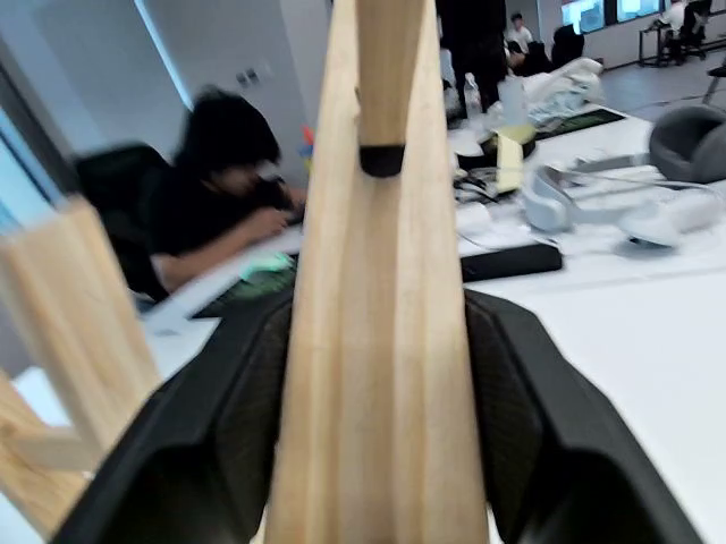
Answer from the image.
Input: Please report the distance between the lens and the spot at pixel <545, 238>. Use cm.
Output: Approximately 50.6 centimetres.
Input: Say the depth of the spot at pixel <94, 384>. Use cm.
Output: Approximately 15.3 centimetres.
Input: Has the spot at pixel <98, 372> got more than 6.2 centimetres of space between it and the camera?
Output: Yes.
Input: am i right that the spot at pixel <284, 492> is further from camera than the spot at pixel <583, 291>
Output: No.
